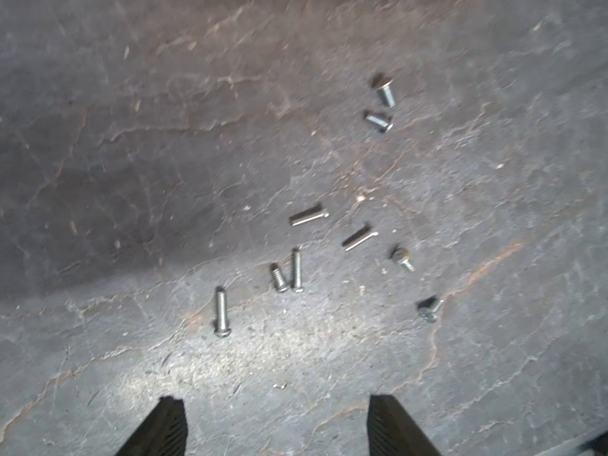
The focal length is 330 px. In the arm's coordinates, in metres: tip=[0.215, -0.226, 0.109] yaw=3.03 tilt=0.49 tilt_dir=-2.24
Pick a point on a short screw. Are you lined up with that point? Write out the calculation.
Short screw: pixel (223, 331)
Spot straight below the gripper: (226, 318)
Offset right in the picture ≈ -0.002 m
Offset up in the picture ≈ -0.006 m
Picture right, in the arm's axes = (cos(yaw), sin(yaw)) = (cos(3.03), sin(3.03)) = (-0.994, 0.111)
Picture up, in the arm's axes = (-sin(yaw), cos(yaw)) = (-0.111, -0.994)
Move = offset right × picture right + offset up × picture up = -0.002 × (-0.994, 0.111) + (-0.006) × (-0.111, -0.994) = (0.003, 0.006) m
Target = tip + move = (0.215, -0.226) + (0.003, 0.006) = (0.218, -0.220) m
Length of the move = √(0.003² + 0.006²) = 0.007 m
Lined up (within 0.02 m)? 0.007 < 0.02, so yes
